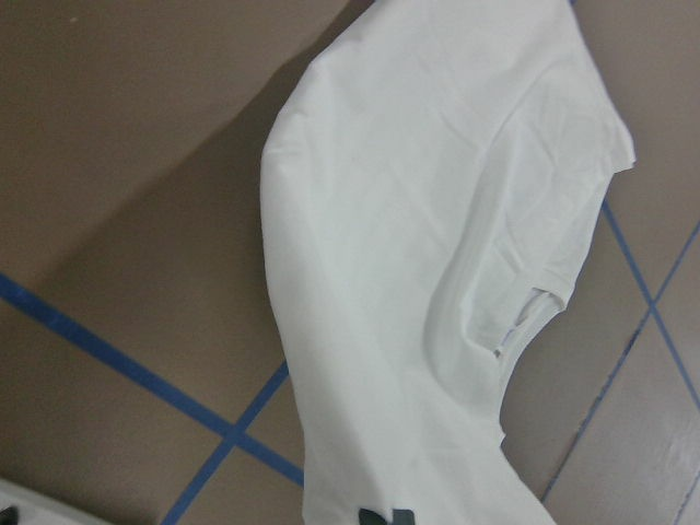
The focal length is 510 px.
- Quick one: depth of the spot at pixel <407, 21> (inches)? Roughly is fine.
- The depth is 14 inches.
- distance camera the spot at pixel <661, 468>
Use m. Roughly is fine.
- Approximately 0.75 metres.
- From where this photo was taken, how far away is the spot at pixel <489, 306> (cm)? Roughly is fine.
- Its depth is about 46 centimetres.
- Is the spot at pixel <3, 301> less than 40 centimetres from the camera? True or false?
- true
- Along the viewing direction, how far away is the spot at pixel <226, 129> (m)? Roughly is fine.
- 0.31 metres or so.
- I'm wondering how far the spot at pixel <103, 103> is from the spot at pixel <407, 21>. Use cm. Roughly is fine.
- Close to 21 centimetres.
